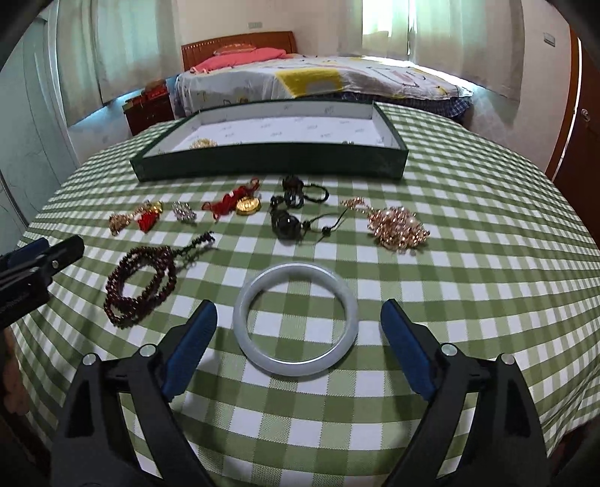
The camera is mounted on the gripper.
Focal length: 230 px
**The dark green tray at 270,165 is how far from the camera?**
223 millimetres.

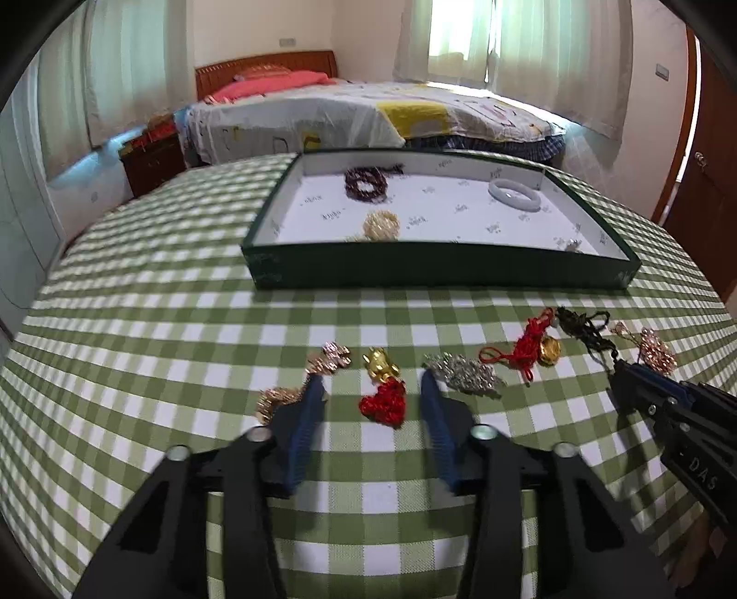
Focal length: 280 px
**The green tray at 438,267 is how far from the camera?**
170 millimetres.

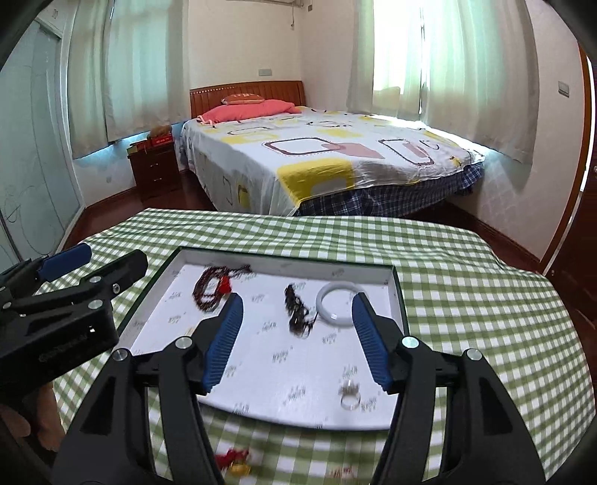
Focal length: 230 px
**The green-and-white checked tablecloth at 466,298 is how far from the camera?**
273 millimetres.

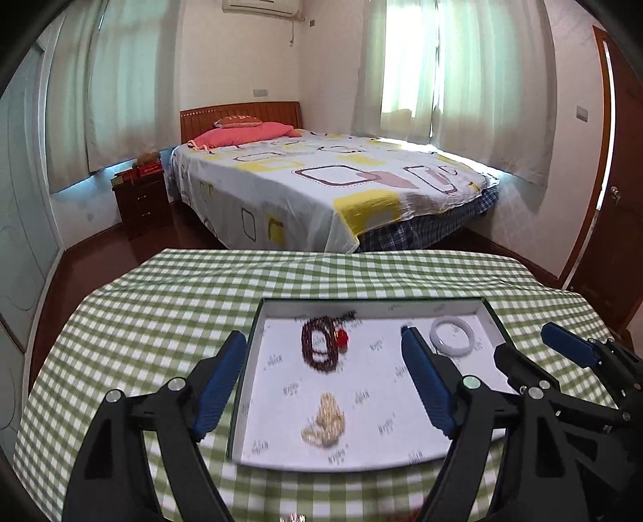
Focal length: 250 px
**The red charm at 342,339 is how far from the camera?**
282 millimetres.

